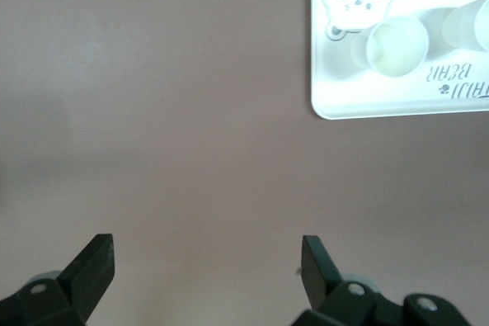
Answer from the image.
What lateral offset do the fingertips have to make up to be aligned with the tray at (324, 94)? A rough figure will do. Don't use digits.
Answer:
Right six inches
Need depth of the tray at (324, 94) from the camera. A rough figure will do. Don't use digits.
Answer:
Nineteen inches
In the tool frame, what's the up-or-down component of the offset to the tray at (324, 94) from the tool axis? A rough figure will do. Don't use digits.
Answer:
Up four inches
